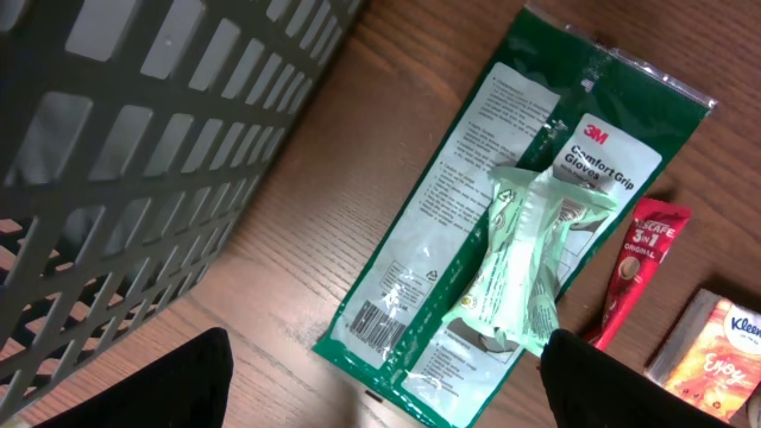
If this photo were rotated 360 degrees, which side would the green packet near 505,308 be on, right or left?
right

To centre the slatted grey basket near 157,87, which direction would be counterproductive to pan, right or left?
right

